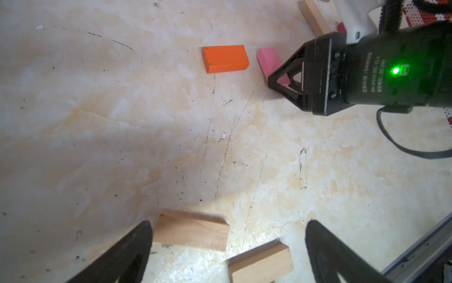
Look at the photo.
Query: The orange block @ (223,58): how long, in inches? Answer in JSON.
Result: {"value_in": 2.5}
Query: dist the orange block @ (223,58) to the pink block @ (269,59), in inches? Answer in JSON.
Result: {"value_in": 2.8}
